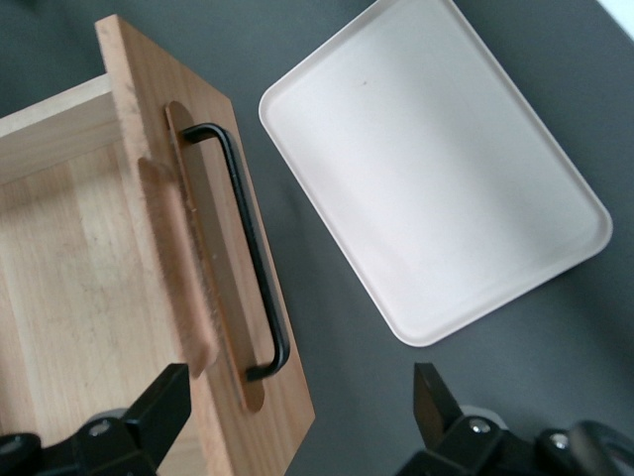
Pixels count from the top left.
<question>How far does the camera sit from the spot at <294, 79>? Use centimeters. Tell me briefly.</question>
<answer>The distance from the camera to the spot at <294, 79> is 50.2 cm.</answer>
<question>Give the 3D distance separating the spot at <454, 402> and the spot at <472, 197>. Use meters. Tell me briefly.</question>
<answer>The estimated distance from the spot at <472, 197> to the spot at <454, 402> is 0.382 m.</answer>
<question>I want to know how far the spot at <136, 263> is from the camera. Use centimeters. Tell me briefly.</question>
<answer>The range from the camera to the spot at <136, 263> is 32.3 cm.</answer>
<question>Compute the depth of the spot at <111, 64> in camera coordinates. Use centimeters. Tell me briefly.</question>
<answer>From the viewpoint of this photo, the spot at <111, 64> is 21.4 cm away.</answer>
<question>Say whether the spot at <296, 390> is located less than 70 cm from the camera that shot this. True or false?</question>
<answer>True.</answer>
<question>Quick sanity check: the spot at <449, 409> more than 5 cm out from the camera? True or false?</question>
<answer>True.</answer>
